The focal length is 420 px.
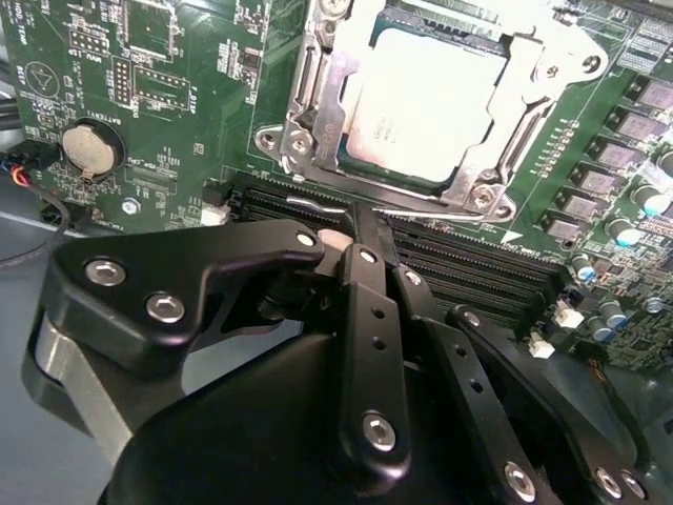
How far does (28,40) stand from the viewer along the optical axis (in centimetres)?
14.5

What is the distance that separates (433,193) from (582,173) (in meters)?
0.05

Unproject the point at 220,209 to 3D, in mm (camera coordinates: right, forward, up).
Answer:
(-43, 158, 15)

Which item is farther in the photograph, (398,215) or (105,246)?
(398,215)

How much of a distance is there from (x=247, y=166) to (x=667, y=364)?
0.710 feet

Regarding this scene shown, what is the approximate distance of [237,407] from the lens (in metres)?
0.07

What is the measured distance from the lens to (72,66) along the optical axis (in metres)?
0.15

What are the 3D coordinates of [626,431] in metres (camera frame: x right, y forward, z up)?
(0.123, 0.174, -0.077)

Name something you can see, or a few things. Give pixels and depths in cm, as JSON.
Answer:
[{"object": "green motherboard", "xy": [180, 95], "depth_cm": 15.0}, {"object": "round silver coin battery", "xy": [93, 147], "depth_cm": 15.9}]

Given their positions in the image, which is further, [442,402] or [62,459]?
[62,459]

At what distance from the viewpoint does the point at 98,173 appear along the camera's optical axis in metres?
0.17

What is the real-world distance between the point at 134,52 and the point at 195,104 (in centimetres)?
2.6

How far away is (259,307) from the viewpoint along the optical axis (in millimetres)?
106

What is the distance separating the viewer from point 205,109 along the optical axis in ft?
0.50

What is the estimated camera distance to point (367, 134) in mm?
143

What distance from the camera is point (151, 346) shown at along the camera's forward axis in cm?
6.5

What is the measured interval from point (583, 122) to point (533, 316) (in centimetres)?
8.4

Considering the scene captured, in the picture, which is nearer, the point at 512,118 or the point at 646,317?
the point at 512,118
